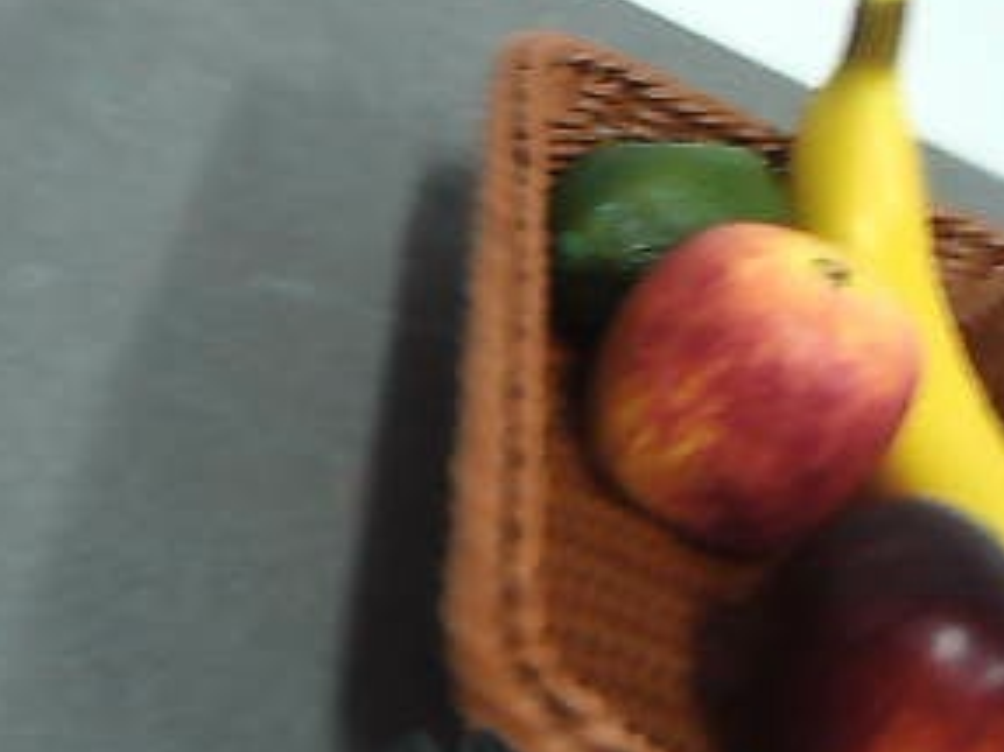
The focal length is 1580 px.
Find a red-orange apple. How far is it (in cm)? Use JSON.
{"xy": [750, 382], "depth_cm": 33.7}
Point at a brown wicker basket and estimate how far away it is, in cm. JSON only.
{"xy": [603, 648], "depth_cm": 32.7}
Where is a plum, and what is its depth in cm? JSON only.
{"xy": [900, 673], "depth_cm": 28.1}
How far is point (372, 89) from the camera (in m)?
0.521
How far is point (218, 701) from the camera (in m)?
0.283
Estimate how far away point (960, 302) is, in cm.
48.1
